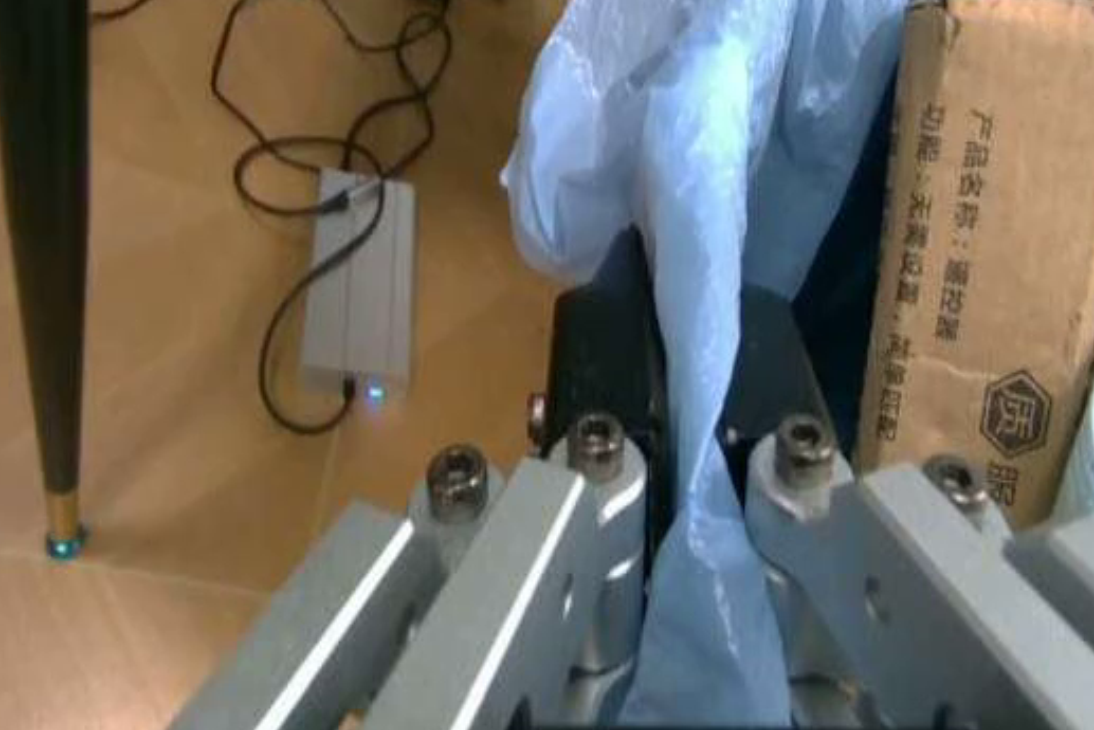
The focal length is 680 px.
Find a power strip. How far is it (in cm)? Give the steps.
Position in the image: (356, 288)
Opposite edges: (315, 279), (412, 286)
Apparent span = √((412 − 315)² + (286 − 279)²) = 97 px
Physical span ≈ 12.4 cm
Distance from the camera = focal length × physical span ÷ apparent span = 680 × 12.4 ÷ 97 = 86.9 cm
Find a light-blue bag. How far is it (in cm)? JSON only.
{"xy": [716, 79], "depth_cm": 10.5}
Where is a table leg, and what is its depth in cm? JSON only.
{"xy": [28, 142], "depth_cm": 42.4}
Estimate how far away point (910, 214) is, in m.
0.125
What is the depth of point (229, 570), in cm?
72.8
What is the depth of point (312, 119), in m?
1.044
